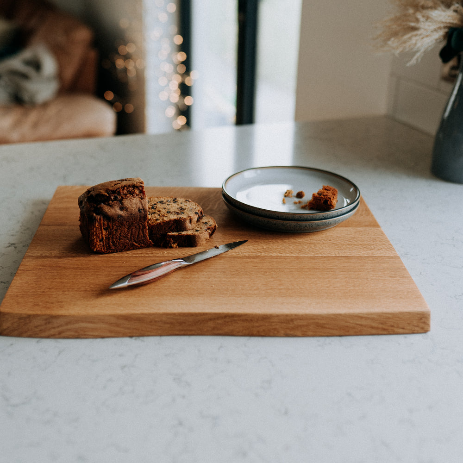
Question: Tell me if the knife at (170,266) is beyond 50 inches from the camera.
Answer: No

Question: What's the 3D distance the knife at (170,266) to the sliced cake slice at (189,235) (inches)? Number only.
Answer: 3.0

Question: Tell me how far it is between the fruit loaf cake at (139,218) and the surface at (251,261). (in inches) Number only.
Answer: 6.2

Question: Find how much deeper the fruit loaf cake at (139,218) is than the surface at (393,372) in this image. (in inches) Number only.
Answer: 5.9

Question: I'd like the distance from the camera to the sliced cake slice at (189,235). (in inches) Number only.
Answer: 37.2

Question: Depth to the surface at (281,321), please. (in inches) Number only.
Answer: 32.5

Question: Measure how far the surface at (281,321) and the surface at (393,372) are from each other. (in inches) Number only.
Answer: 5.4

